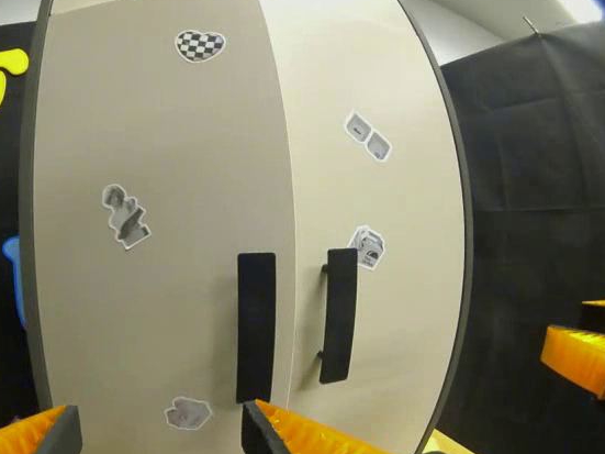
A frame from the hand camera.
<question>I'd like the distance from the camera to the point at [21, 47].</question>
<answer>The camera is 650 mm from the point at [21, 47].</answer>
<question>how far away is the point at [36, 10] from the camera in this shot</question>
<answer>Estimated at 680 mm.</answer>
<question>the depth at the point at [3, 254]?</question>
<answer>Looks like 604 mm.</answer>
